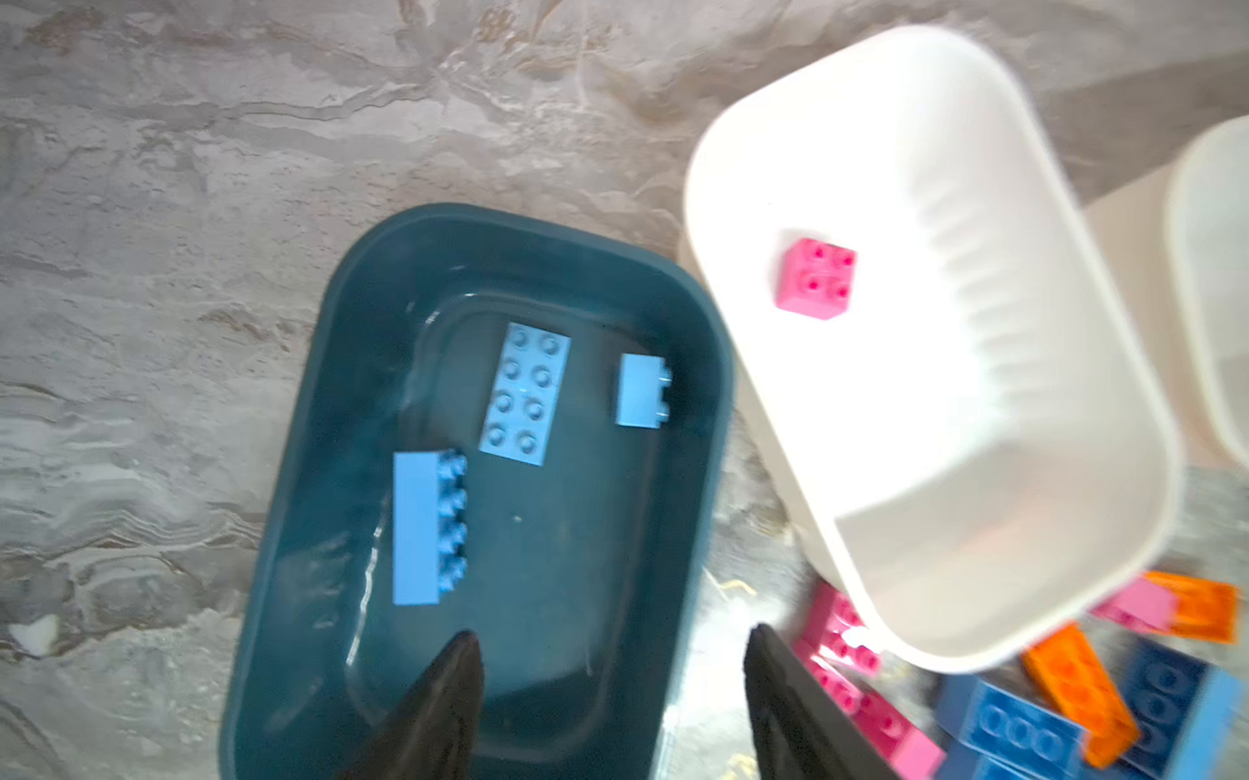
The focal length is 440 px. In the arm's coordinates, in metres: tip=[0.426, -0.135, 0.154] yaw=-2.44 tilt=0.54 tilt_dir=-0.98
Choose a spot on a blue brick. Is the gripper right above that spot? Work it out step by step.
Blue brick: pixel (527, 377)
Spot straight below the gripper: (589, 527)
Offset right in the image ≈ -0.032 m
Offset up in the image ≈ 0.073 m
Image right, in the arm's axes = (cos(yaw), sin(yaw)) = (cos(-2.44), sin(-2.44)) = (-0.764, -0.645)
Image up, in the arm's axes = (-sin(yaw), cos(yaw)) = (0.645, -0.764)
Move = offset right × image right + offset up × image up = -0.032 × (-0.764, -0.645) + 0.073 × (0.645, -0.764) = (0.072, -0.035) m
Target = tip + move = (0.426, -0.135) + (0.072, -0.035) = (0.498, -0.170) m
Distance to move = √(0.072² + (-0.035)²) = 0.080 m
Lined up (within 0.02 m)? 0.080 ≥ 0.02, so no
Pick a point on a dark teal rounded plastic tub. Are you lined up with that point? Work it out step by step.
Dark teal rounded plastic tub: pixel (574, 597)
Spot straight below the gripper: (589, 527)
Offset right in the image ≈ -0.007 m
Offset up in the image ≈ -0.033 m
Image right, in the arm's axes = (cos(yaw), sin(yaw)) = (cos(-2.44), sin(-2.44)) = (-0.764, -0.645)
Image up, in the arm's axes = (-sin(yaw), cos(yaw)) = (0.645, -0.764)
Move = offset right × image right + offset up × image up = -0.007 × (-0.764, -0.645) + (-0.033) × (0.645, -0.764) = (-0.016, 0.030) m
Target = tip + move = (0.426, -0.135) + (-0.016, 0.030) = (0.410, -0.105) m
Distance to move = √((-0.016)² + 0.030²) = 0.034 m
Lined up (within 0.02 m)? 0.034 ≥ 0.02, so no
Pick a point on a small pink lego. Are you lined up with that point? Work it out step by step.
Small pink lego: pixel (817, 266)
Spot straight below the gripper: (589, 527)
Offset right in the image ≈ 0.119 m
Offset up in the image ≈ 0.126 m
Image right, in the arm's axes = (cos(yaw), sin(yaw)) = (cos(-2.44), sin(-2.44)) = (-0.764, -0.645)
Image up, in the arm's axes = (-sin(yaw), cos(yaw)) = (0.645, -0.764)
Move = offset right × image right + offset up × image up = 0.119 × (-0.764, -0.645) + 0.126 × (0.645, -0.764) = (-0.010, -0.173) m
Target = tip + move = (0.426, -0.135) + (-0.010, -0.173) = (0.416, -0.308) m
Distance to move = √((-0.010)² + (-0.173)²) = 0.173 m
Lined up (within 0.02 m)? 0.173 ≥ 0.02, so no
